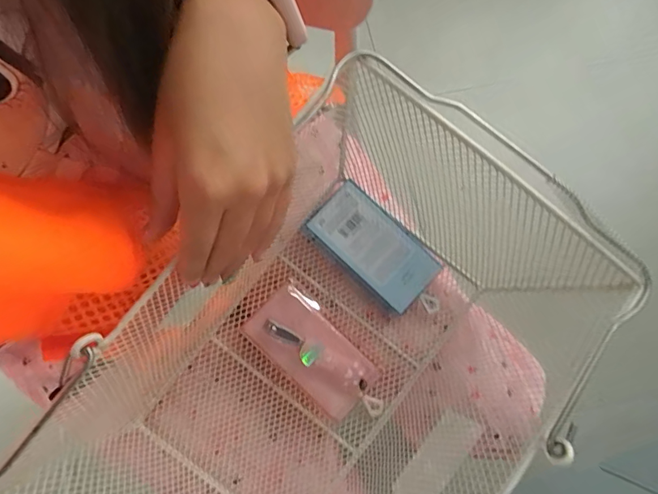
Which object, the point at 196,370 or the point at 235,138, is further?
the point at 196,370

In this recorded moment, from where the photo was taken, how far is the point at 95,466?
321 mm

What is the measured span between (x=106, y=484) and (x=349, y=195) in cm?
29.8

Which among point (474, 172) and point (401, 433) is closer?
point (474, 172)

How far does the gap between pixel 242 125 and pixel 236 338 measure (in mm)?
245

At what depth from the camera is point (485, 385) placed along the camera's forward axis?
0.403m

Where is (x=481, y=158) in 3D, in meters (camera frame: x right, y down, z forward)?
(0.099, -0.058, 0.279)

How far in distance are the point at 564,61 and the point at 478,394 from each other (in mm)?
1401

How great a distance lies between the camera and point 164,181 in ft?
0.739

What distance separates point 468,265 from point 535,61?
139.7cm

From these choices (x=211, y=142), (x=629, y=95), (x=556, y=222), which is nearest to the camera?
(x=211, y=142)

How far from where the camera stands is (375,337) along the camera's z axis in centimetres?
41.0

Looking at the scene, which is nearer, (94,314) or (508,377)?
(94,314)

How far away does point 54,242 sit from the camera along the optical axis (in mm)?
222

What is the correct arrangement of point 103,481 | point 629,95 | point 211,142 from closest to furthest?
point 211,142
point 103,481
point 629,95

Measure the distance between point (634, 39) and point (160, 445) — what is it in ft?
4.911

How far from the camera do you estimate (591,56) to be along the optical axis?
4.381 feet

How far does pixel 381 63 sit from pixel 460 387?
0.294m

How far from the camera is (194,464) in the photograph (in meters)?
0.385

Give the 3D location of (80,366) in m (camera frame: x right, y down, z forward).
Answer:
(-0.136, 0.065, 0.236)

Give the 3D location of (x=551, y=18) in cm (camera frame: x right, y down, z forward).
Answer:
(76.2, -78.0, 146.9)

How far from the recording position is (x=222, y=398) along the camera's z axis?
15.68 inches

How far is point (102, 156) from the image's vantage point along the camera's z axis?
296 mm
